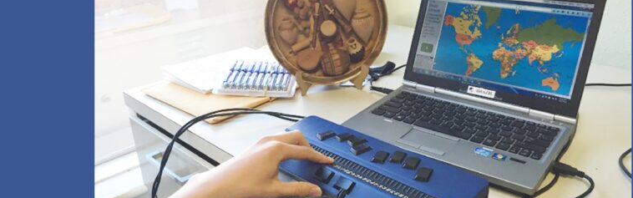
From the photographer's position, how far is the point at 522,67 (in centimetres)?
94

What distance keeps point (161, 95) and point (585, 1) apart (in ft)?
2.74

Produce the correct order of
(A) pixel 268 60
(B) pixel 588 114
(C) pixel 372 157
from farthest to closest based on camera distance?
(A) pixel 268 60, (B) pixel 588 114, (C) pixel 372 157

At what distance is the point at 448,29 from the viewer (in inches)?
41.0

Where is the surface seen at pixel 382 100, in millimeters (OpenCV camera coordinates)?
(129, 3, 1055)

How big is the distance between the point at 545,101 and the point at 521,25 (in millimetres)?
143

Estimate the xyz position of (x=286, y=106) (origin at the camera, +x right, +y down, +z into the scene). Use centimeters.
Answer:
(-6, 2, 112)

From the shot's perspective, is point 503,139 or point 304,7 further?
point 304,7

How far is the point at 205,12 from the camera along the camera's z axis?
5.07ft

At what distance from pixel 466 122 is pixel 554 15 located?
0.78 feet

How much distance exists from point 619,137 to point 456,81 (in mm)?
295

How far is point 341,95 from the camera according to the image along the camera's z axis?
46.0 inches

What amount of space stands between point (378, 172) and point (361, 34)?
45 cm

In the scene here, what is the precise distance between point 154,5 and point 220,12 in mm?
211

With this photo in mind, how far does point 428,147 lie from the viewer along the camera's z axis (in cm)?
87

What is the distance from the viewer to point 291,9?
1.15 metres

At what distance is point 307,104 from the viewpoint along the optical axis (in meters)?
1.13

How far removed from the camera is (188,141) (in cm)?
104

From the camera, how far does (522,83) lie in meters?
0.95

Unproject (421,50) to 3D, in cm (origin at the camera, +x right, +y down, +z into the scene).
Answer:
(21, -10, 108)

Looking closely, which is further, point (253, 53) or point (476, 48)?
point (253, 53)

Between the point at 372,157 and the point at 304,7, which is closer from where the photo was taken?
the point at 372,157

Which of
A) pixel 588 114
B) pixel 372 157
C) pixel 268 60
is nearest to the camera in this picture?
pixel 372 157
